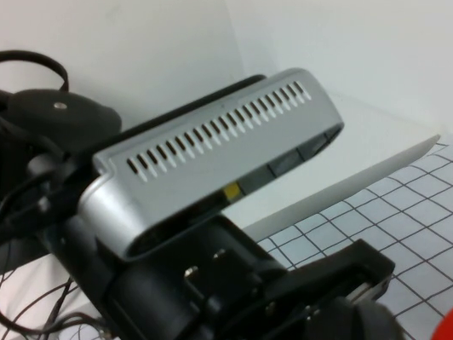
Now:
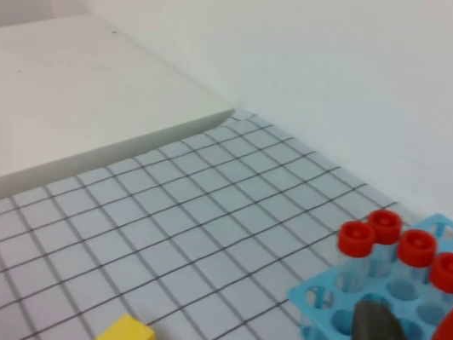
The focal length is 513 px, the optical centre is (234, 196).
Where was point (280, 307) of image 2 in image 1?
out of view
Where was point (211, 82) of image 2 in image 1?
[409, 112]
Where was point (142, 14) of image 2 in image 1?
[329, 62]
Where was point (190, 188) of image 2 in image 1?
[407, 224]
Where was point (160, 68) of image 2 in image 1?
[353, 109]
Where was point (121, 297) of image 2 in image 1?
hidden
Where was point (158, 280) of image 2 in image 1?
hidden
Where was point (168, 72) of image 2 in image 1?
[362, 111]
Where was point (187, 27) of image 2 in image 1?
[376, 64]
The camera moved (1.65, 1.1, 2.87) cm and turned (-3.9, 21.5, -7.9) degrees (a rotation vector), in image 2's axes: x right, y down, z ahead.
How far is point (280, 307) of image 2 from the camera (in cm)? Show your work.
Same point in image 1: out of view, so can't triangulate
Estimated depth ≈ 47.1 cm
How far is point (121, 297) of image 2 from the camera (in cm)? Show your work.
Same point in image 1: hidden, so can't triangulate
Estimated depth ≈ 48.8 cm
